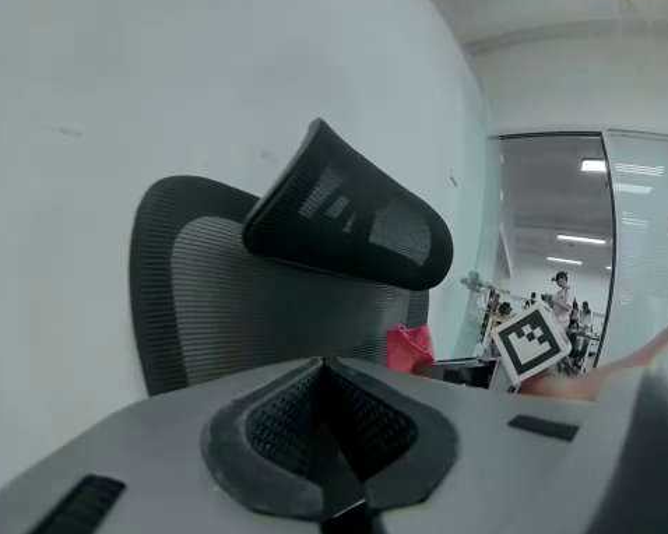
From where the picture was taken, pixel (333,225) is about 0.230 metres away.
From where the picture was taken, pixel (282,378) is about 0.086 metres away.
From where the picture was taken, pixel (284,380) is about 0.083 metres away.
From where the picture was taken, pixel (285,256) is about 0.208 metres away.
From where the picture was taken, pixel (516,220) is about 3.094 metres away.
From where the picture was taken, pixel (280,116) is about 0.288 metres away.
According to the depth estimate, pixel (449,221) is 0.811 metres from the camera.
